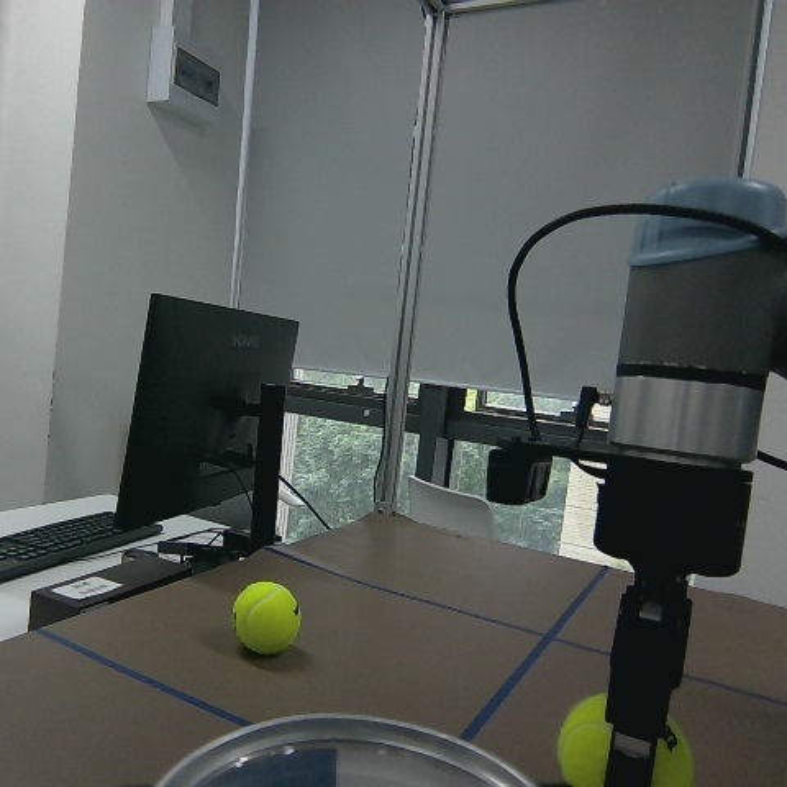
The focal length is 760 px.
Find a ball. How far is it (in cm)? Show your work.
Location: (268, 618)
Edge pixels: (260, 583), (274, 652)
Size in pixels = √((274 − 260)² + (652 − 583)²) = 70 px
True size ≈ 6.5 cm
Distance = focal length × true size ÷ size in pixels = 760 × 6.5 ÷ 70 = 70.6 cm
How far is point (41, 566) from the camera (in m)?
1.215
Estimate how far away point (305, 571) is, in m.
1.000
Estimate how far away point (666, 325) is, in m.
0.399
